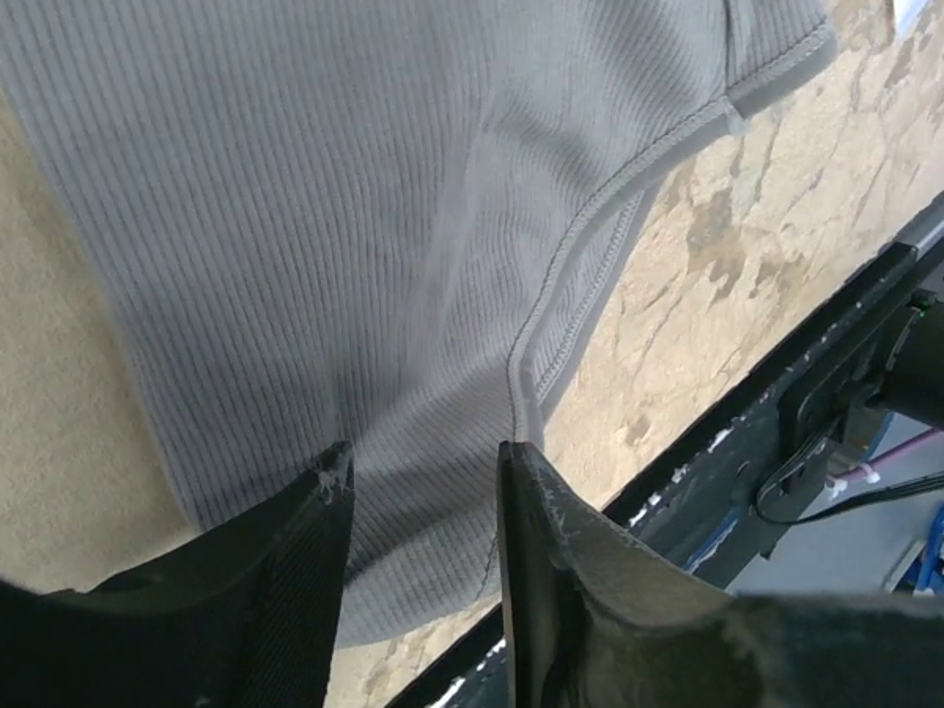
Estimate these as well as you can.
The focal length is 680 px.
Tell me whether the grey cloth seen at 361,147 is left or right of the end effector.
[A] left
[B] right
A
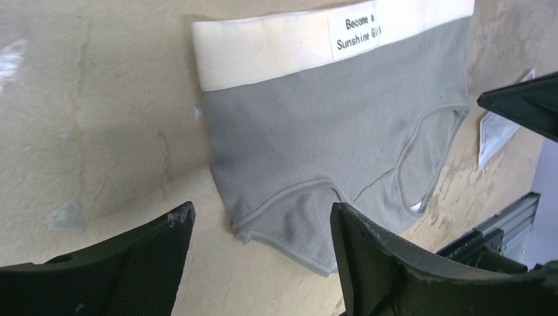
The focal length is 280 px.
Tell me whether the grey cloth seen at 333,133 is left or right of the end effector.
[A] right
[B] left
A
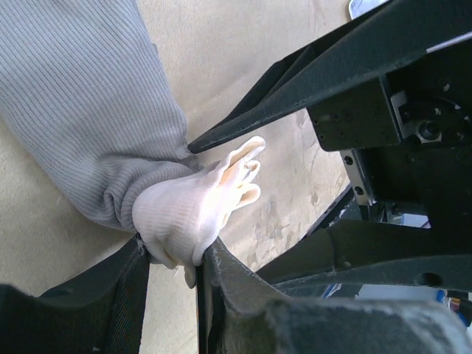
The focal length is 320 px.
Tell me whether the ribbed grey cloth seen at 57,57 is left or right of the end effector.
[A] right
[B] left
B
